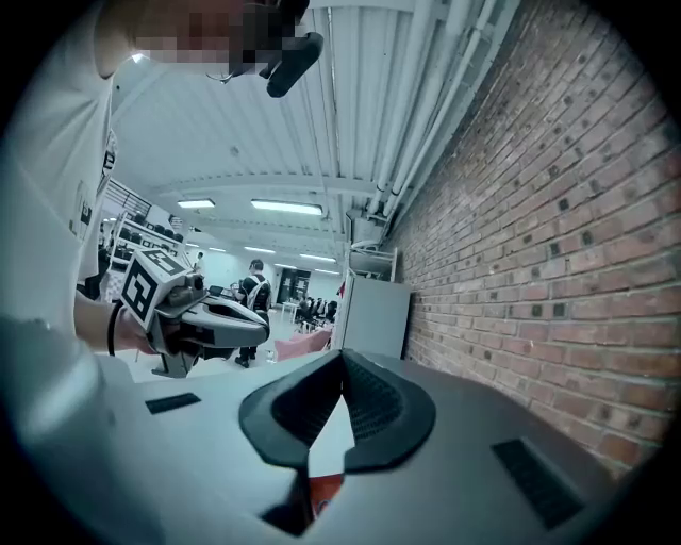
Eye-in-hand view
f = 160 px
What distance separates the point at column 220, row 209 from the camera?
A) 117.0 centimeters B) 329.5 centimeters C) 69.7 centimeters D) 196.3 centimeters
B) 329.5 centimeters
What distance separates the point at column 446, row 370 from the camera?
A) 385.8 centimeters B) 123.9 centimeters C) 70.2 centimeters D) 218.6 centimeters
C) 70.2 centimeters
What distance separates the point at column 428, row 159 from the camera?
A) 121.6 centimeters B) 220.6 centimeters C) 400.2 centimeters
A) 121.6 centimeters
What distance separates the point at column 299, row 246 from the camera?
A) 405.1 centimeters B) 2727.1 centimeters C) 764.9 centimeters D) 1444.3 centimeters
A) 405.1 centimeters
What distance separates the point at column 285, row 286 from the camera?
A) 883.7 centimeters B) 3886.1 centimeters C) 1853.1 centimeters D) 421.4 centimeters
D) 421.4 centimeters
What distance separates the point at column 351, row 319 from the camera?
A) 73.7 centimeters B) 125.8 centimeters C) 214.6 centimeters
B) 125.8 centimeters
